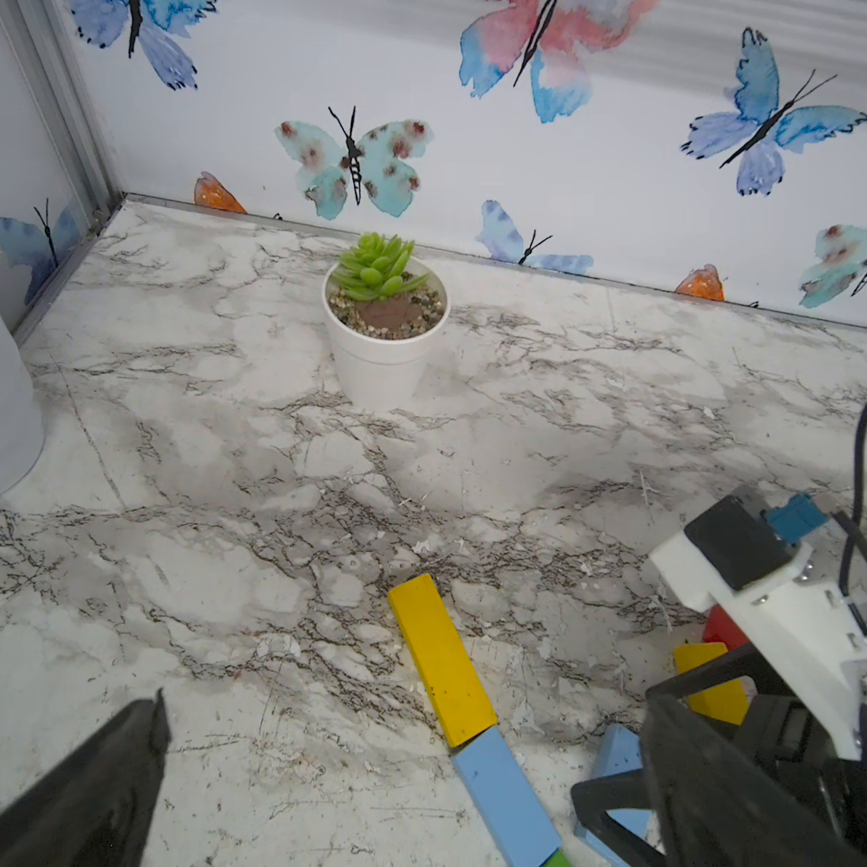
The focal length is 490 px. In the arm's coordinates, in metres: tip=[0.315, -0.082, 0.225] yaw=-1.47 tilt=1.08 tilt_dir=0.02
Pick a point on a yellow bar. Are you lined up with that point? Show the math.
Yellow bar: pixel (456, 693)
Where the gripper would land if lowered vertically: (337, 773)
Error right in the picture ≈ 0.067 m
Error up in the picture ≈ 0.035 m
Picture right, in the arm's axes = (cos(yaw), sin(yaw)) = (cos(-1.47), sin(-1.47)) = (0.101, -0.995)
Picture up, in the arm's axes = (-sin(yaw), cos(yaw)) = (0.995, 0.101)
Move = error right × picture right + error up × picture up = 0.067 × (0.101, -0.995) + 0.035 × (0.995, 0.101) = (0.042, -0.063) m
Goal = tip + move = (0.315, -0.082) + (0.042, -0.063) = (0.357, -0.145) m
Distance to move = √(0.042² + (-0.063)²) = 0.076 m
Lined up (within 0.02 m)? 0.076 ≥ 0.02, so no
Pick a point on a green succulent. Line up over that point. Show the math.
Green succulent: pixel (369, 272)
Where the gripper would land if lowered vertically: (337, 773)
Error right in the picture ≈ 0.000 m
Error up in the picture ≈ 0.254 m
Picture right, in the arm's axes = (cos(yaw), sin(yaw)) = (cos(-1.47), sin(-1.47)) = (0.101, -0.995)
Picture up, in the arm's axes = (-sin(yaw), cos(yaw)) = (0.995, 0.101)
Move = error right × picture right + error up × picture up = 0.000 × (0.101, -0.995) + 0.254 × (0.995, 0.101) = (0.253, 0.026) m
Goal = tip + move = (0.315, -0.082) + (0.253, 0.026) = (0.568, -0.056) m
Distance to move = √(0.253² + 0.026²) = 0.254 m
Lined up before the move (within 0.02 m)? 0.254 ≥ 0.02, so no
